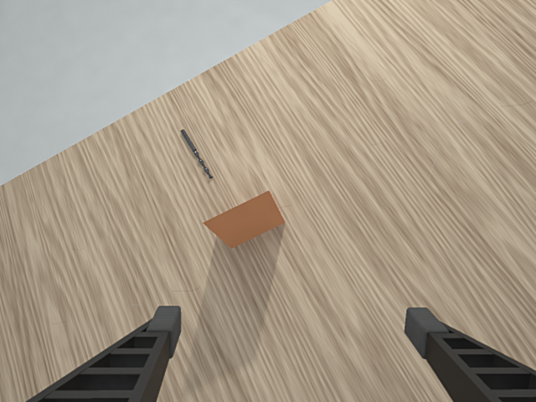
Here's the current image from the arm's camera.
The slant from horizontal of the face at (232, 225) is 90 deg.
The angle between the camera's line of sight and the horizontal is 66 deg.
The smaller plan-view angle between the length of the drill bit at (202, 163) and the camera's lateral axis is 59 deg.
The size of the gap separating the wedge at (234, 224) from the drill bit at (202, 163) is 4.3 cm.
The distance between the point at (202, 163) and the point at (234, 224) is 10.3 cm.
